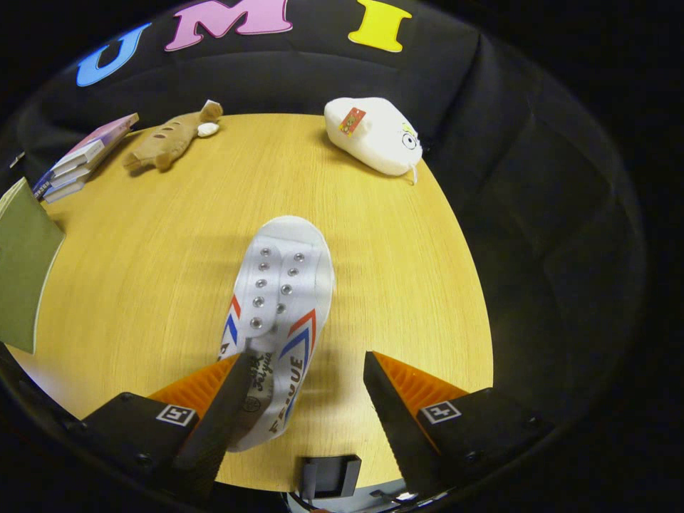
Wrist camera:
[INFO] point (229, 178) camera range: 32.1 cm
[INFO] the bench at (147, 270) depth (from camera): 20.3 cm
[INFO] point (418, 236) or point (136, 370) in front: point (136, 370)
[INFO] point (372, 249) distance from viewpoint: 28.0 cm
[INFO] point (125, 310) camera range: 16.7 cm
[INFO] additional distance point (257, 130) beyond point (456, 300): 18.8 cm
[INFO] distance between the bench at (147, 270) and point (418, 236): 35.1 cm
